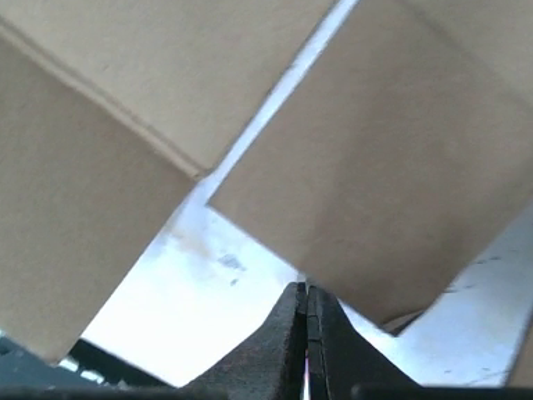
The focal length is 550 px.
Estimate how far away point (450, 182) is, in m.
0.124
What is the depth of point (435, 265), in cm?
12.8
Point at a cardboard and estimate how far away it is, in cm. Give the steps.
Pixel: (401, 156)
Opposite edges: (307, 273), (475, 62)
Size in pixels = √((475 - 307)² + (273 - 62)²) = 270 px
Real size ≈ 5.8 cm
Depth = focal length · real size / size in pixels = 550 · 5.8 / 270 = 11.8 cm
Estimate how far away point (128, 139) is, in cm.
14.0
